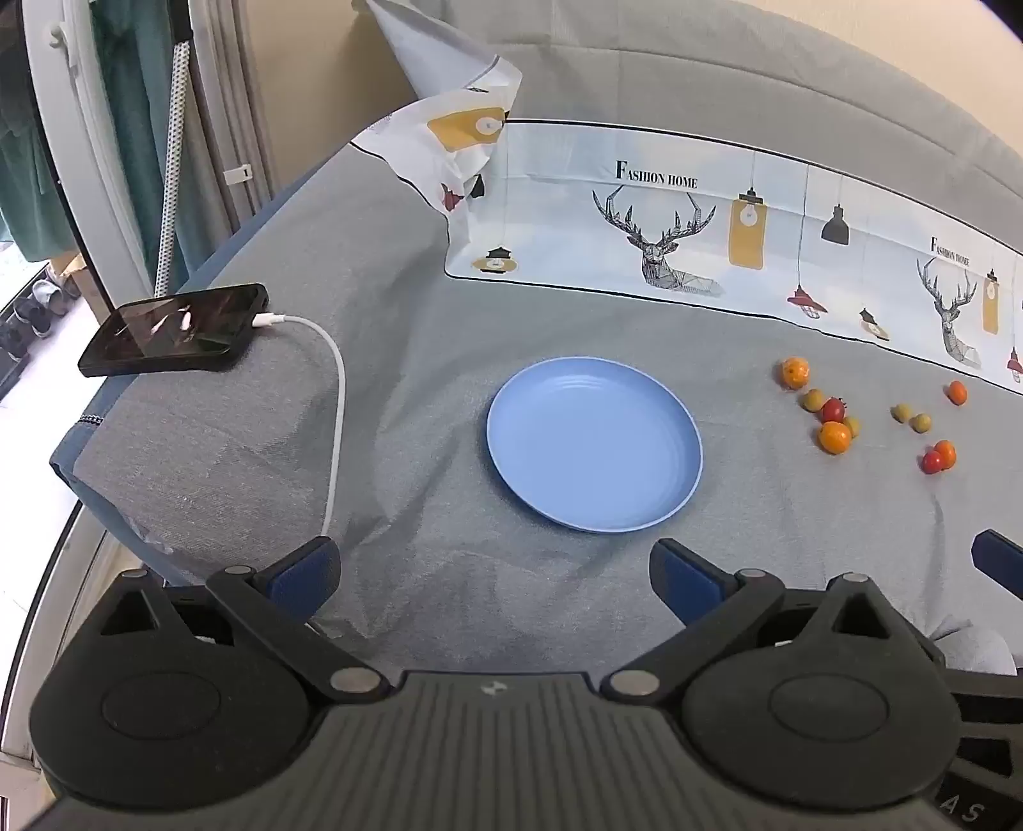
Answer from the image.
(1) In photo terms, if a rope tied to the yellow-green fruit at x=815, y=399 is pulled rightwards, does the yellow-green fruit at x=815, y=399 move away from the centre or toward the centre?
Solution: Away from the centre.
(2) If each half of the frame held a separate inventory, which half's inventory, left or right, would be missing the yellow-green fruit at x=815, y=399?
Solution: Left.
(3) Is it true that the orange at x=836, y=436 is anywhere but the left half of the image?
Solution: Yes.
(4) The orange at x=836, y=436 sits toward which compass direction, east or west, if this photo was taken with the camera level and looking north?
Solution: East.
